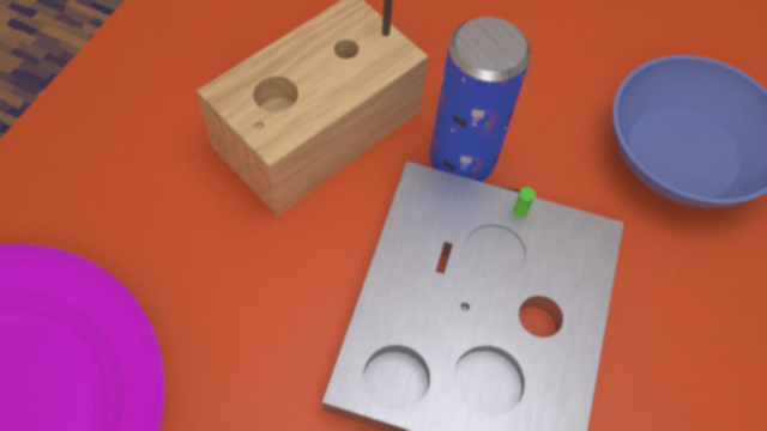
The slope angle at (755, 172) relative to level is 54 degrees.
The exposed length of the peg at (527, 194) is 25 mm.
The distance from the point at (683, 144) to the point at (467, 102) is 215 mm.
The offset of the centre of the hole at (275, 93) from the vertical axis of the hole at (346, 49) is 65 mm.
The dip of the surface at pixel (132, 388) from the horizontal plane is 28 degrees.
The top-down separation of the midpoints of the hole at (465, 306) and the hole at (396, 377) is 68 mm.
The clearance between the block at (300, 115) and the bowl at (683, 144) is 144 mm.
